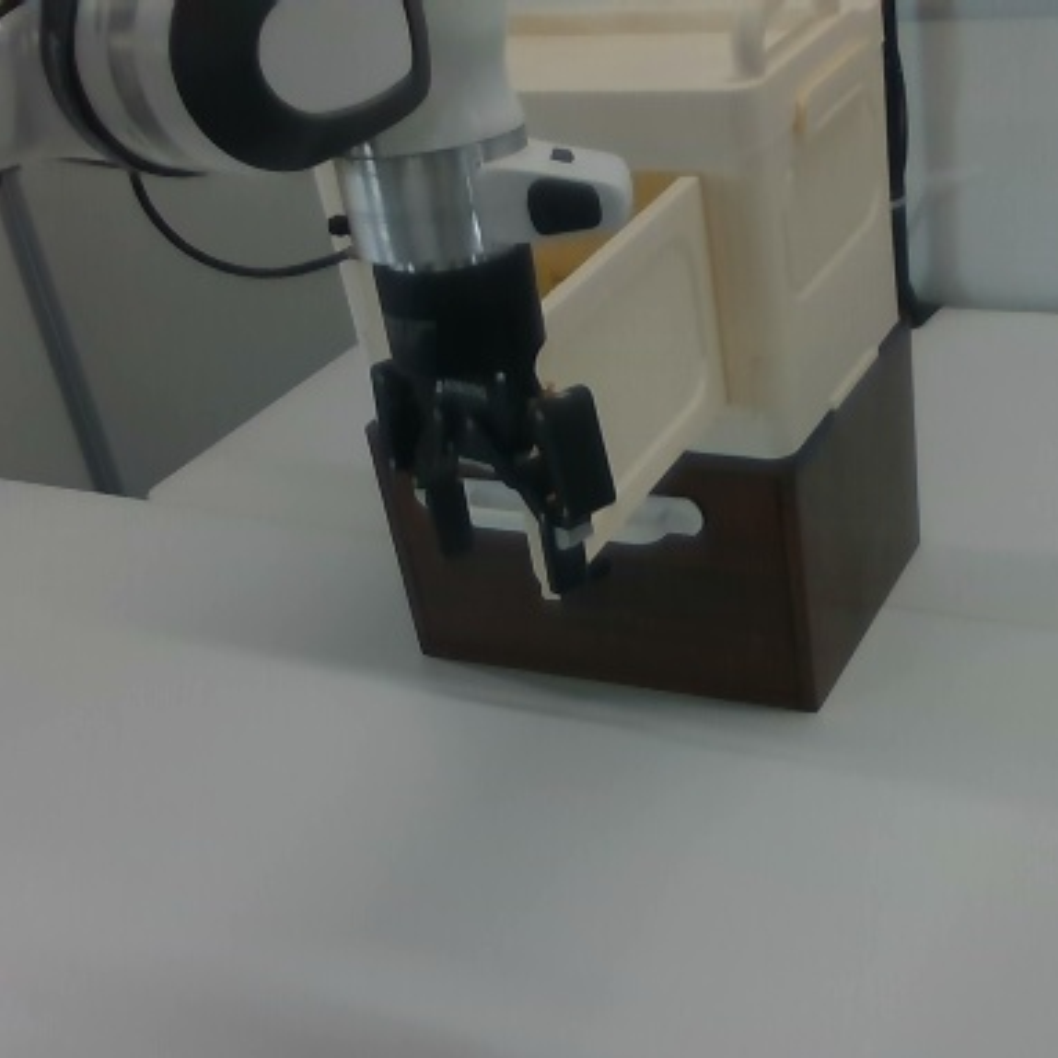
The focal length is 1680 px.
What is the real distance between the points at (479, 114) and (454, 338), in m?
0.099
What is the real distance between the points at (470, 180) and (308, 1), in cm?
11.4
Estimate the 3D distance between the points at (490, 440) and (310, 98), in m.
0.192
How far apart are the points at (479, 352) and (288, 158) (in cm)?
13.4
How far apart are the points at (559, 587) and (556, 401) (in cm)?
9.7
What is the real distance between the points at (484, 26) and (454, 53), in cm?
2.0
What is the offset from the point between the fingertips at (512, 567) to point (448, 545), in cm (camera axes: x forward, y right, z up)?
2.3, -3.6, 1.3
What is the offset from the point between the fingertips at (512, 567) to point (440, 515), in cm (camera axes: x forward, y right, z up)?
1.4, -3.9, 2.8
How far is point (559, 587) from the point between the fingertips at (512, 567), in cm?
5.1
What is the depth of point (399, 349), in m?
0.787
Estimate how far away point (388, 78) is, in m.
0.677
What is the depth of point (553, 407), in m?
0.768
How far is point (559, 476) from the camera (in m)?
0.780
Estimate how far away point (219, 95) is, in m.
0.643
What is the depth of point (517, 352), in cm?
78.3
